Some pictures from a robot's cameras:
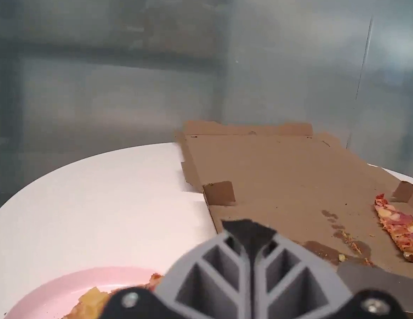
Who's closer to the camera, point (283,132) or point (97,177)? Looks like point (97,177).
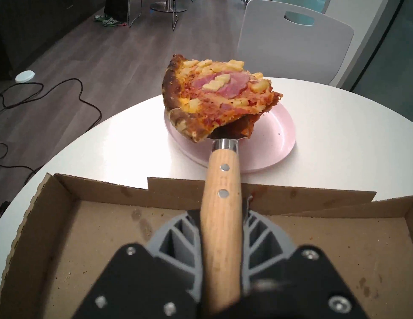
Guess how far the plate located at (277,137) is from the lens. Estimated at 29.0 centimetres.
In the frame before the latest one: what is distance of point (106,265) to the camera That's 40.9 centimetres.
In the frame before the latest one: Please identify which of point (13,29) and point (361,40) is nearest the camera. Point (13,29) sits closer.
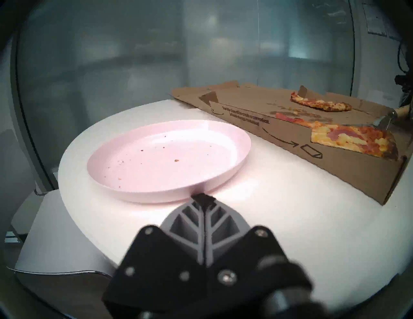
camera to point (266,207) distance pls Point (266,207) sits about 11.3 centimetres away.
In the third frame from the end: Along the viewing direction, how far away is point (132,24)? Roughly 91.7 centimetres.
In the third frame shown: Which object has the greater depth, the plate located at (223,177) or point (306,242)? I'd go with the plate located at (223,177).
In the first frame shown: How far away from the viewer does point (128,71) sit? It's roughly 95.8 centimetres from the lens.
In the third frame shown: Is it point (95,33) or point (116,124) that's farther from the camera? Probably point (95,33).
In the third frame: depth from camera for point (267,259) 5.7 centimetres, roughly.
